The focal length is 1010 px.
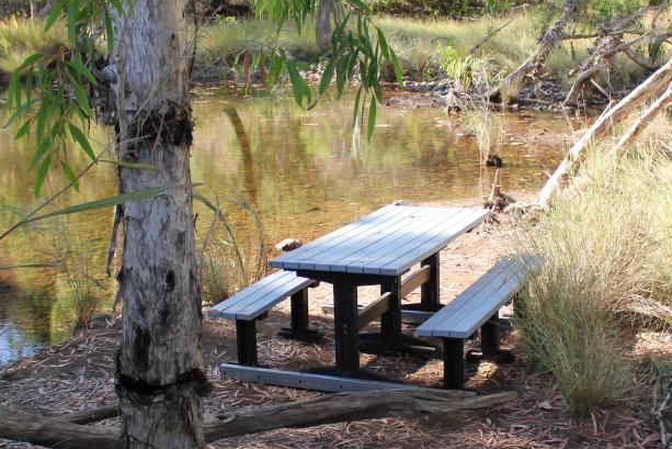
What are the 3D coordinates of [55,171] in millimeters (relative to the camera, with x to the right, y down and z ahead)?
(-3288, -616, 11864)

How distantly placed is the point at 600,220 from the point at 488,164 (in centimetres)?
601

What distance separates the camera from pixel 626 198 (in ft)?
21.7

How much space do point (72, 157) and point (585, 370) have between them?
6769mm

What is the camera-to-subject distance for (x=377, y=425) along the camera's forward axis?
4.54 m

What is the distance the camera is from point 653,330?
544cm

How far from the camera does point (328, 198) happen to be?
34.7ft

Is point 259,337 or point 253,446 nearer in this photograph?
point 253,446

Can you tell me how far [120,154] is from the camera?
7.90 feet

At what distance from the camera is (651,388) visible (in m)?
4.63

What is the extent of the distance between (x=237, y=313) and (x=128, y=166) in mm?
2858

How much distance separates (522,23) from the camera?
21453mm

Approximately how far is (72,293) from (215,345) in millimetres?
1952

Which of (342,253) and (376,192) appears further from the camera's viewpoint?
(376,192)

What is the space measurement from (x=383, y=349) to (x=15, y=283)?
144 inches

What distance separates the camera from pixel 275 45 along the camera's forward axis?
2.57m

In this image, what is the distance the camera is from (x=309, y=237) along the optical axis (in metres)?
8.85

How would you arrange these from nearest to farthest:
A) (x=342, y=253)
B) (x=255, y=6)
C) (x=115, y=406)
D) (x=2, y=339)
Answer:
(x=255, y=6) < (x=115, y=406) < (x=342, y=253) < (x=2, y=339)

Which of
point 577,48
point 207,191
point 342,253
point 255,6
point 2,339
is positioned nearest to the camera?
point 255,6

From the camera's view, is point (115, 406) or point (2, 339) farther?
point (2, 339)

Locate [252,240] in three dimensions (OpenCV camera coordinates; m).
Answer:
(-0.69, 0.14, 8.44)

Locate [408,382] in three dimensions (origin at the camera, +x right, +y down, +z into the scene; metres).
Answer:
(0.37, 0.80, 5.15)

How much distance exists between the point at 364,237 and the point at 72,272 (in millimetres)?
2533
